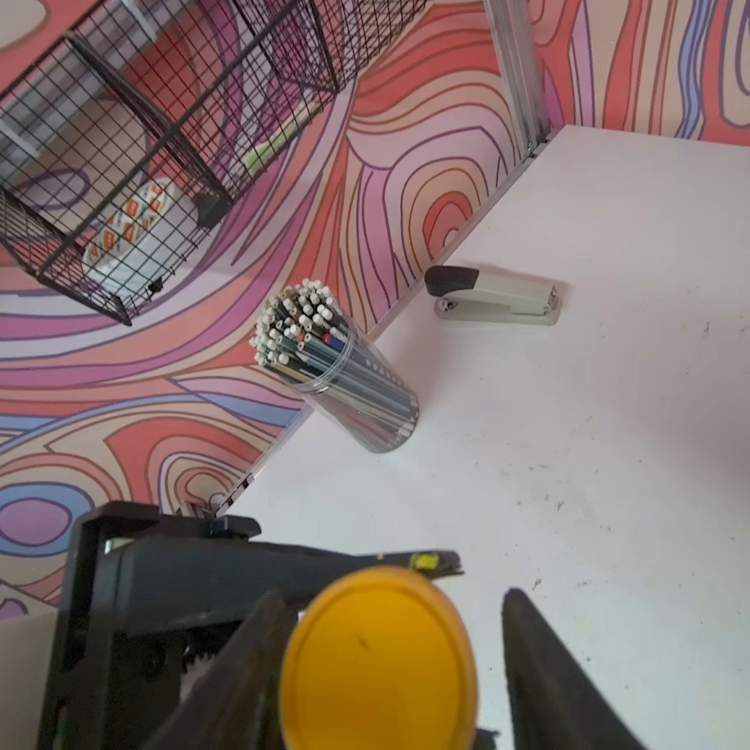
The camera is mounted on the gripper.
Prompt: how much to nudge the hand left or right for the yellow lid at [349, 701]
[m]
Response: 0.008 m to the left

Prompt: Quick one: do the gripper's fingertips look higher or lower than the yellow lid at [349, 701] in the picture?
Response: higher

